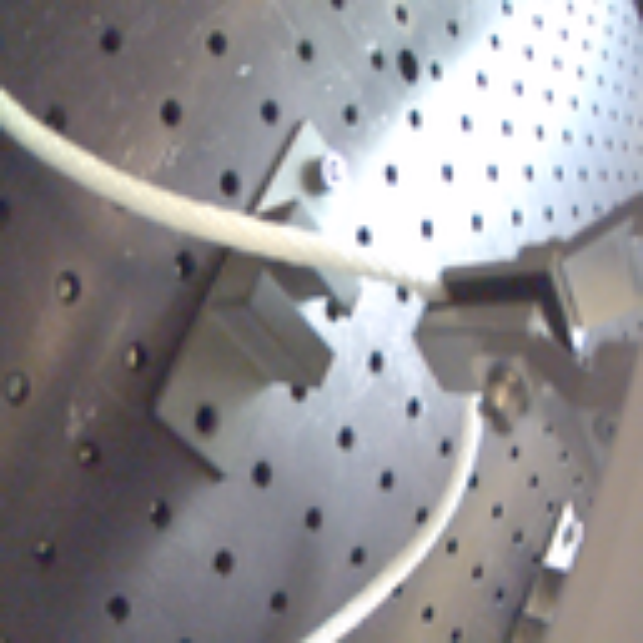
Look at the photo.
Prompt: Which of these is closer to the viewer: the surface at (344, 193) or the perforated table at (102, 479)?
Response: The perforated table at (102, 479).

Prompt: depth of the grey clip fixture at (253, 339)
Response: About 5.7 in.

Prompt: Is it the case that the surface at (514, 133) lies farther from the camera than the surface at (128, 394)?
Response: Yep.

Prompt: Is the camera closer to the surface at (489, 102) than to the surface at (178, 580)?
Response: Nope.

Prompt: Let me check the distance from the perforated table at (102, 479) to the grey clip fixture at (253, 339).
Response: About 2.0 in.

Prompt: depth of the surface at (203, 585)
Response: About 6.0 in.

